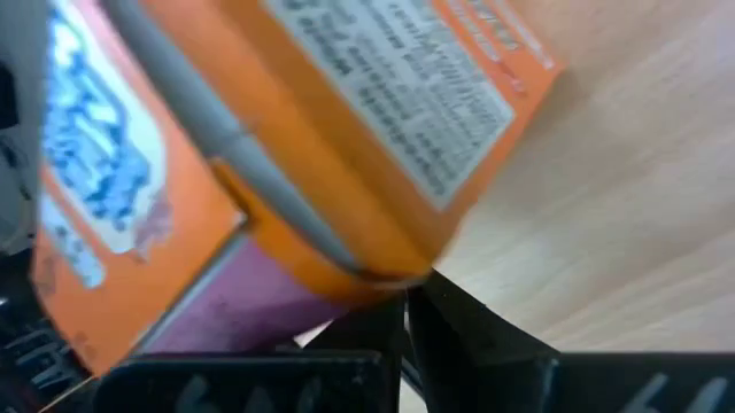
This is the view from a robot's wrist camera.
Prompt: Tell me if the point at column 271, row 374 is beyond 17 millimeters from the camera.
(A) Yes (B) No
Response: A

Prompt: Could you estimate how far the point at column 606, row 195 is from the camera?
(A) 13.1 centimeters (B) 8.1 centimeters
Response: A

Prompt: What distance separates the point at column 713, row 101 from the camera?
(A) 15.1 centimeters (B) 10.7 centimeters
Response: B

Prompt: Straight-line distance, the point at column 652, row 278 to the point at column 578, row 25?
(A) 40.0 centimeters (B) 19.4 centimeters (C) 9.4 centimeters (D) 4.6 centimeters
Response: C

